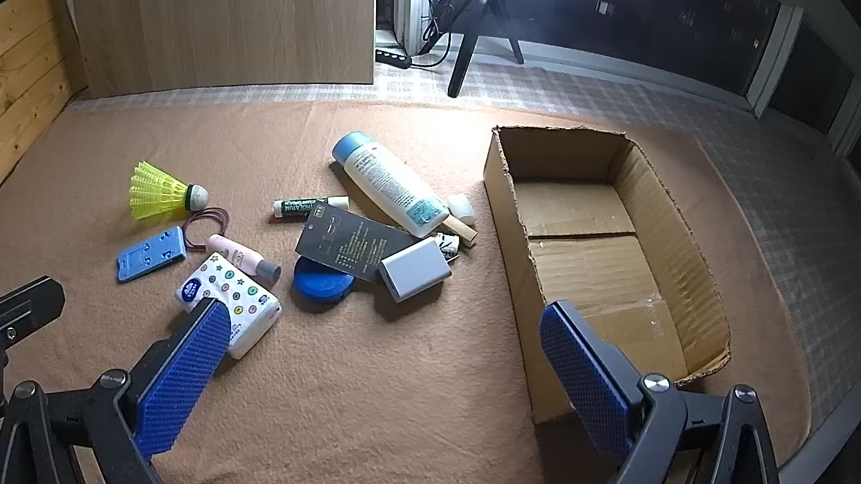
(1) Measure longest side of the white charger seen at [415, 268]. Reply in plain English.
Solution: At full length, the white charger seen at [415, 268] measures close to 4.9 centimetres.
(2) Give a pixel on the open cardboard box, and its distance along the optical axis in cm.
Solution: [682, 235], 25.0 centimetres
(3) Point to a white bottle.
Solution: [391, 184]
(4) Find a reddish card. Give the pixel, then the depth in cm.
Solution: I can't spot any reddish card.
